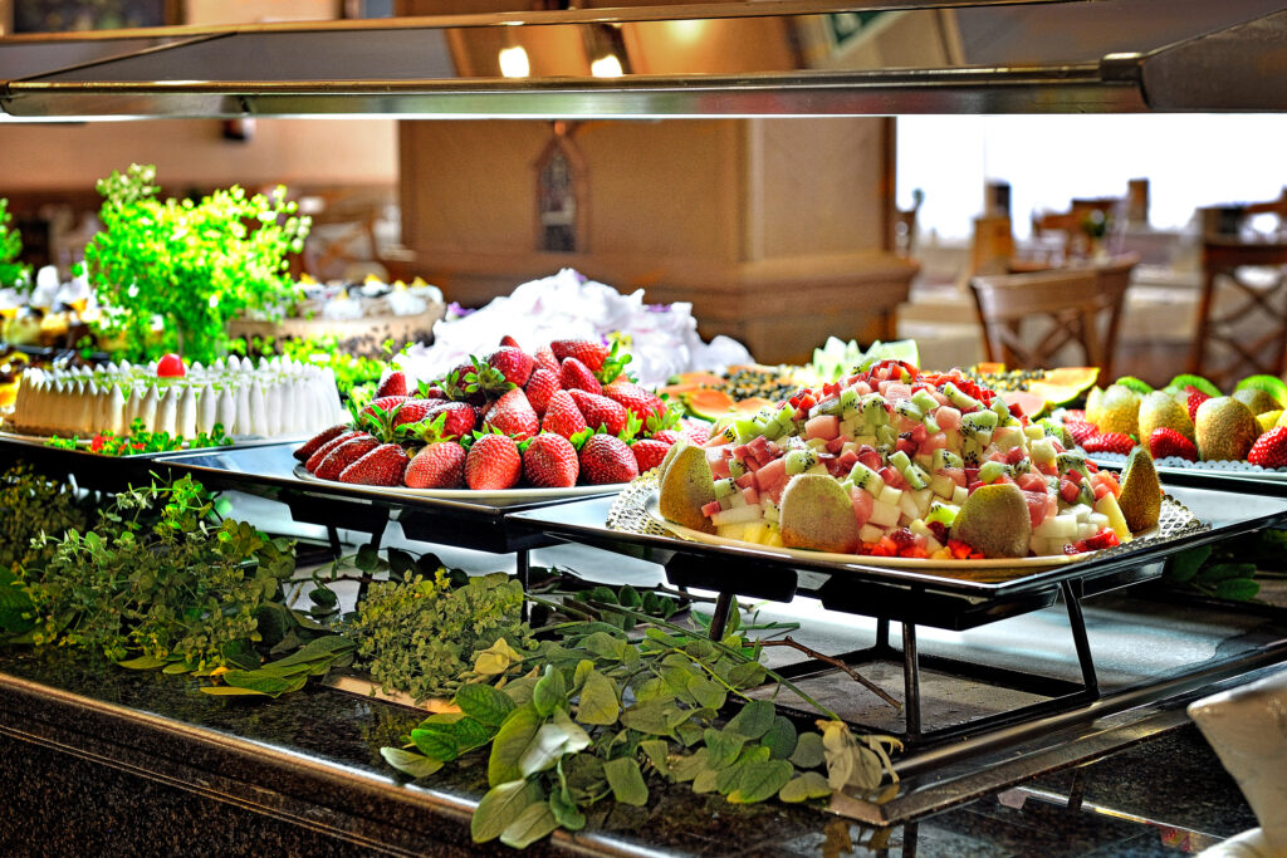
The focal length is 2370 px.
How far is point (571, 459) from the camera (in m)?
1.756
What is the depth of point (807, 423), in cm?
160.0
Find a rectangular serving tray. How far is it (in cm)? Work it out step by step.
Pixel: (361, 500)
Opposite edges: (160, 459), (553, 539)
Apparent size = sqrt((553 - 160)^2 + (539 - 459)^2) = 401 px
Real size: about 29.5 cm
Distance from the camera = focal length * real size / apparent size = 2370 * 29.5 / 401 = 174.4 cm
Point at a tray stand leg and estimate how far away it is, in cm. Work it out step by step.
Pixel: (1080, 640)
Opposite edges: (1067, 582), (1094, 697)
Apparent size = sqrt((1094 - 1067)^2 + (697 - 582)^2) = 118 px
Real size: about 7.7 cm
Distance from the camera = focal length * real size / apparent size = 2370 * 7.7 / 118 = 154.7 cm
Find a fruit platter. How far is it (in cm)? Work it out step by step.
Pixel: (905, 480)
Opposite edges: (661, 465), (1160, 491)
Apparent size = sqrt((1160 - 661)^2 + (491 - 465)^2) = 500 px
Real size: about 32.8 cm
Distance from the camera = focal length * real size / apparent size = 2370 * 32.8 / 500 = 155.5 cm
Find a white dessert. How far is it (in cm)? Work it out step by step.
Pixel: (179, 400)
Opposite edges: (14, 403), (338, 397)
Apparent size = sqrt((338 - 14)^2 + (403 - 397)^2) = 324 px
Real size: about 28.1 cm
Distance from the camera = focal length * real size / apparent size = 2370 * 28.1 / 324 = 205.5 cm
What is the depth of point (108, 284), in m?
2.309
